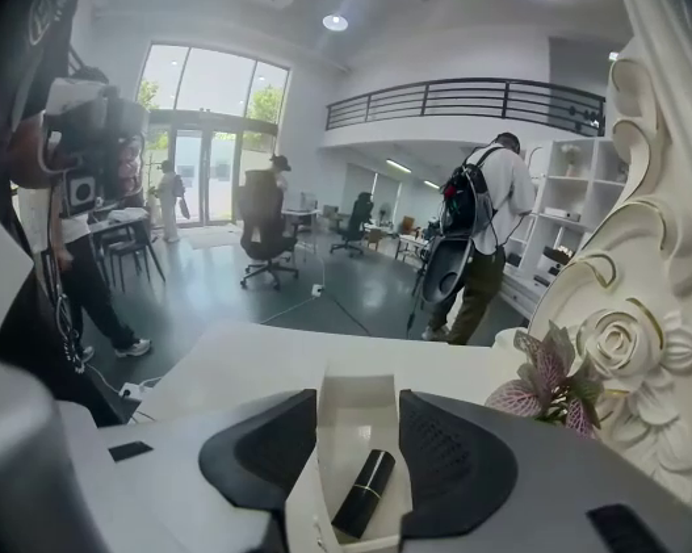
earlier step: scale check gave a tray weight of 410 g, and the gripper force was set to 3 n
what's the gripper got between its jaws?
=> a small open pale box with a black tube inside
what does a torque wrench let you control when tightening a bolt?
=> how much torque is applied
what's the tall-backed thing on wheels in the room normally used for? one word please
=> sitting
Depth to the backpack seen at (465,201), please. A rough figure will do.
=> 3 ft
What's the range from the camera to point (470,280)? A rough figure will do.
=> 4 ft
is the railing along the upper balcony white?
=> no, the balcony railing is black.
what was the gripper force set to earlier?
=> the gripper force was set to 3 n.
Is point (351,108) or is point (356,294) the farther one from the camera?
=> point (351,108)
